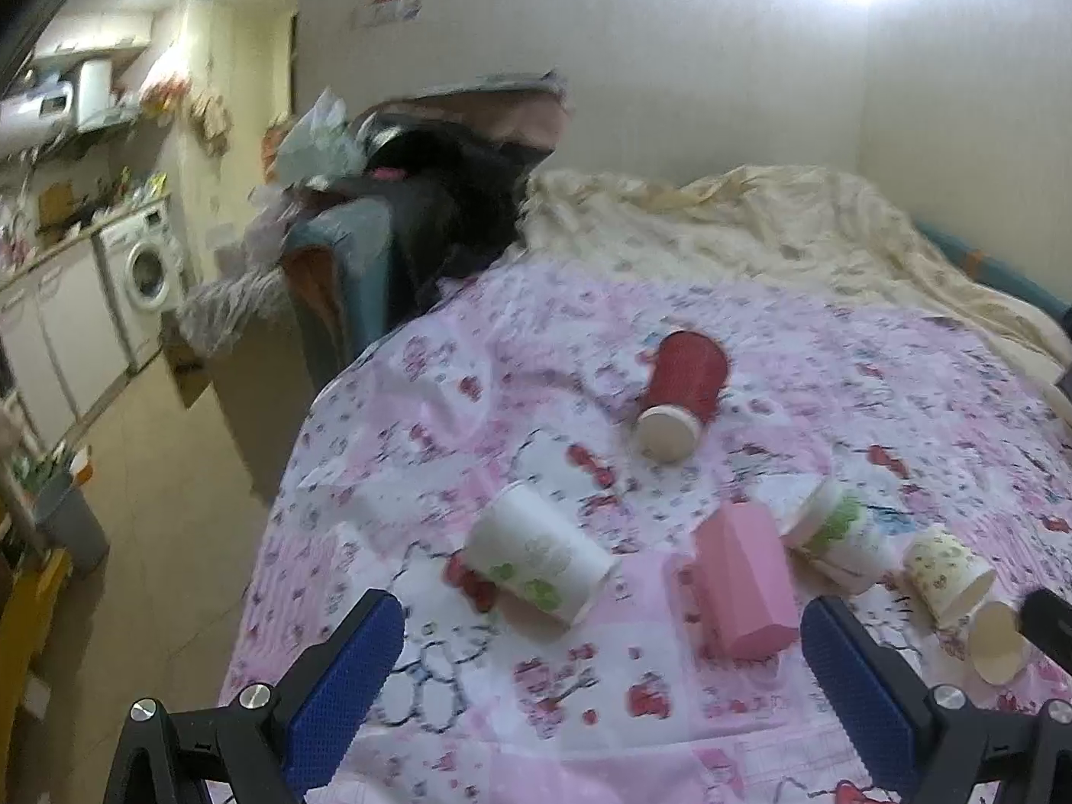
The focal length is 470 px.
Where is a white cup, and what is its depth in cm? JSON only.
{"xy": [519, 544], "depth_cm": 27.7}
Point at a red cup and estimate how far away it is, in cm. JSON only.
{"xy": [689, 379], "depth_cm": 44.1}
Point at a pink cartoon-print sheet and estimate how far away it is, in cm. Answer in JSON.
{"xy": [702, 803], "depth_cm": 21.2}
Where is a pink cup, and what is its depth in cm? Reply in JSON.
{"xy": [744, 579], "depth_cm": 28.4}
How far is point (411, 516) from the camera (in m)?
0.33
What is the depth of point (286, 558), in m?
0.31
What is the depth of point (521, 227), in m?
0.99
